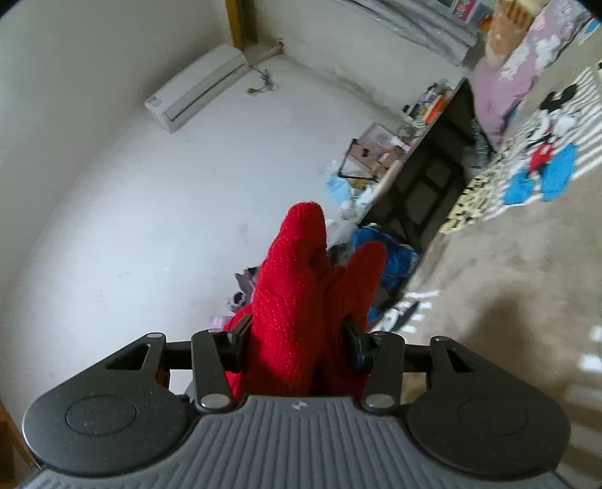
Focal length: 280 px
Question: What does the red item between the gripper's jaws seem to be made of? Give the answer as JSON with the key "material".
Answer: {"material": "knitted fabric"}

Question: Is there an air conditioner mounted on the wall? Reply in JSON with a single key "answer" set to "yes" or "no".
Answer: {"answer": "yes"}

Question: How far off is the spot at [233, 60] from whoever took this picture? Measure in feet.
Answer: 5.6 feet.

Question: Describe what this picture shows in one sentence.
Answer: A black gripper holds a red knitted item in a tilted view of a bedroom, with a cartoon-print bed on the right, a cluttered desk behind it and pale walls on the left.

